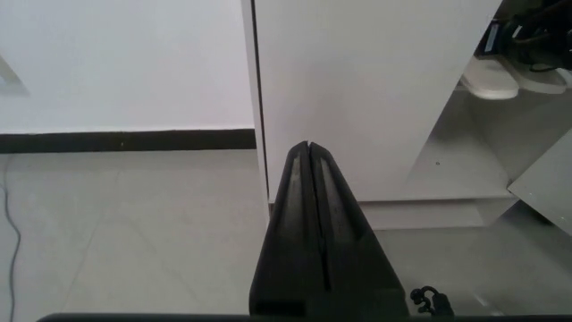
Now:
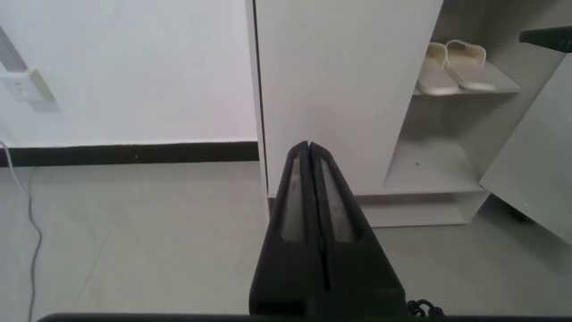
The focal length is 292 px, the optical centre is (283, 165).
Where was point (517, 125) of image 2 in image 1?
[569, 129]
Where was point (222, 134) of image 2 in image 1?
[218, 121]
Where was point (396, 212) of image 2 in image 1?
[409, 213]
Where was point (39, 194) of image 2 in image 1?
[17, 185]
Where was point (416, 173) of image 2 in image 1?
[438, 174]
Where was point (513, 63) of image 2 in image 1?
out of view
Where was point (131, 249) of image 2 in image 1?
[119, 251]
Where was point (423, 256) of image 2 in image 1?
[437, 263]
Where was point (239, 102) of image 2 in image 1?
[237, 86]
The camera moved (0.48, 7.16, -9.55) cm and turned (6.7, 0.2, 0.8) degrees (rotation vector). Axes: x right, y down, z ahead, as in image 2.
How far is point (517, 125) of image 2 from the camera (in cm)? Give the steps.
In image 1: (569, 129)
Lens distortion: too large to triangulate
Depth by eye ≈ 58.7 cm
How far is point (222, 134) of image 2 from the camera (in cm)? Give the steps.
In image 1: (218, 121)
Lens distortion: small
With the camera's turn undone = (218, 121) rotated by (-6.7, -0.2, -0.8) degrees = (217, 156)
Disparity in y = 156 - 134 = 22 px
Pixels from centre = 156 - 165 = -9 px
Depth = (focal length * move down - pixels from centre * move ahead) / disparity = (292 * 7.16 - (-9) * (-9.55)) / 22 = (2090.72 - 85.95) / 22 = 2004.77 / 22 = 91.1 cm
